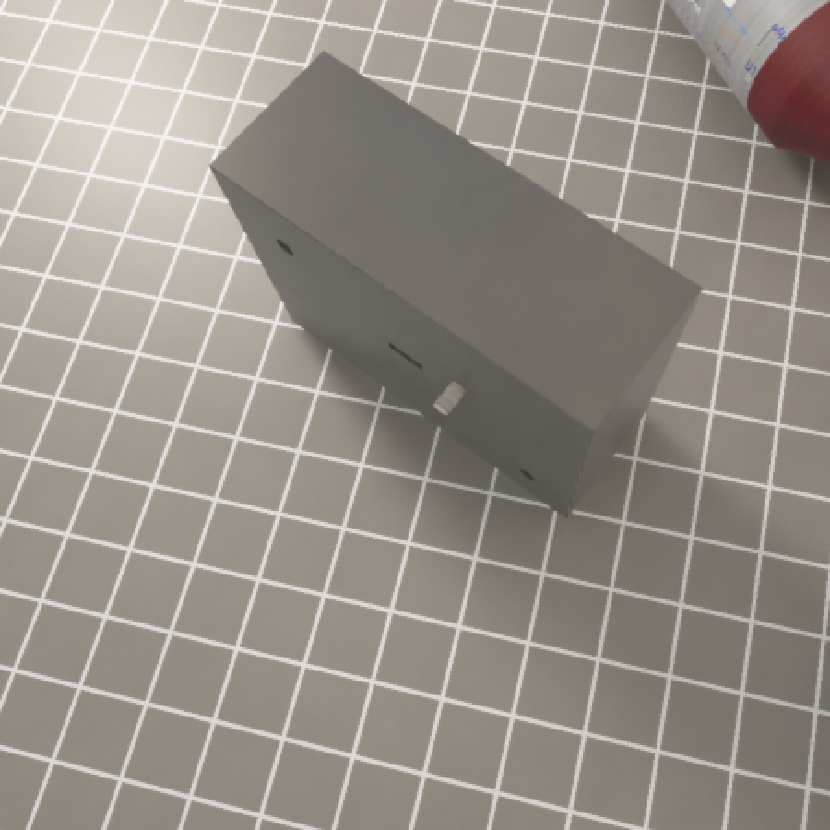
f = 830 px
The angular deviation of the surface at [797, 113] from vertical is 11 deg.
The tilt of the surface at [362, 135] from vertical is 90 deg.
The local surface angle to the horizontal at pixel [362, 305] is 90 deg.
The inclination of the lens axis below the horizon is 69 deg.
